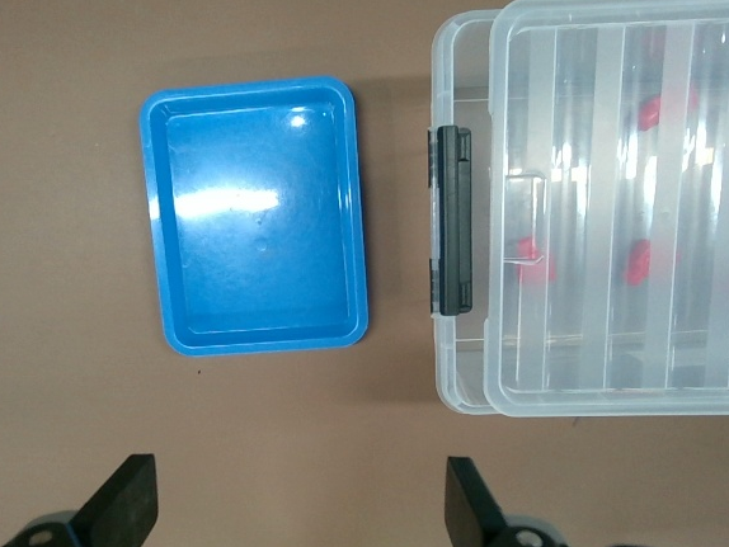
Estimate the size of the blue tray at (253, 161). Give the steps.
Actual size ≈ 32.7 cm
Edges: (244, 84), (268, 350)
Apparent size = √((268 - 244)² + (350 - 84)²) = 267 px
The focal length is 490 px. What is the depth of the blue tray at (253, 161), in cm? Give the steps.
Depth = focal length × actual size / apparent size = 490 × 32.7 / 267 = 60.0 cm
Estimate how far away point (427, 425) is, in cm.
67.1
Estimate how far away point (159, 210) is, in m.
0.62
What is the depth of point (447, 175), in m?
0.45
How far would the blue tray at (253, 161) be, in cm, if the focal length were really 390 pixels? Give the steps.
Depth = focal length × actual size / apparent size = 390 × 32.7 / 267 = 47.8 cm
